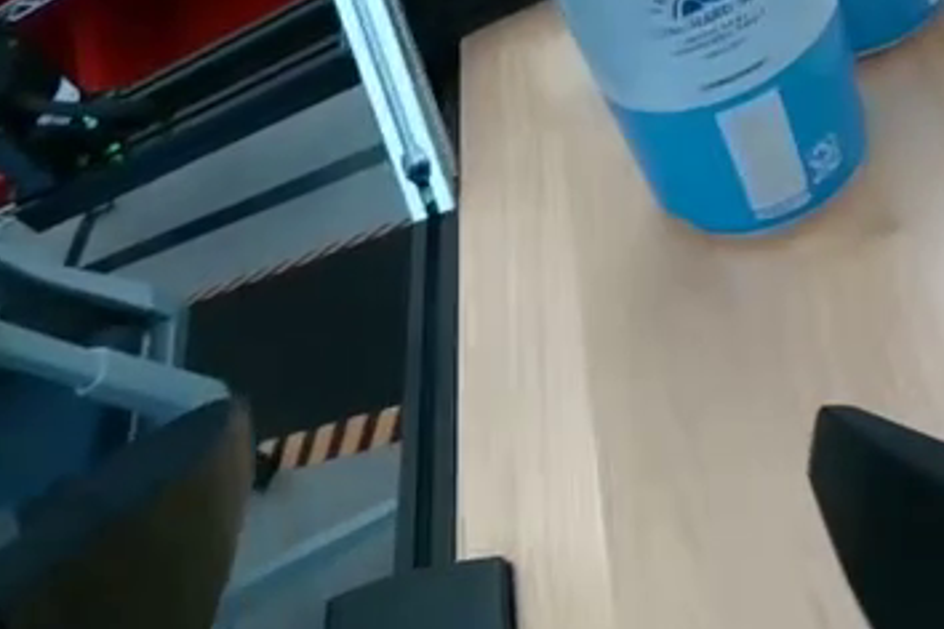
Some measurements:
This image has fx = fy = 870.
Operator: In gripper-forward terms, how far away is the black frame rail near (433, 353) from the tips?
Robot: I'd say 16.9 centimeters.
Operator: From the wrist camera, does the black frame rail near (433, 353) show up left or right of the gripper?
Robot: I'd say left.
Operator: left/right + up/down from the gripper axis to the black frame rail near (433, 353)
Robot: It's 1.5 centimeters to the left and 7.1 centimeters down in the gripper's frame.
